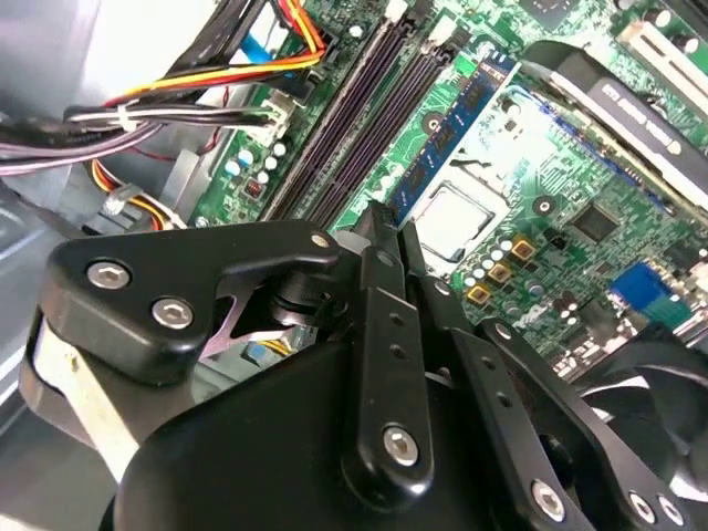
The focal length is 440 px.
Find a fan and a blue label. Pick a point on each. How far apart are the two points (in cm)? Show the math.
Fan: pixel (653, 377), depth: about 19.8 cm
Blue label: pixel (443, 145), depth: about 16.2 cm
Gap across the image: about 14.2 cm
Depth gap = 19.8 - 16.2 = 3.6 cm
Total distance = sqrt(gap across the image^2 + depth gap^2) = sqrt(14.2^2 + 3.6^2) = 14.6 cm
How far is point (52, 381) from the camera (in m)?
0.078
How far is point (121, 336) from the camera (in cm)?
6.8
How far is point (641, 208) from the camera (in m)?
0.230
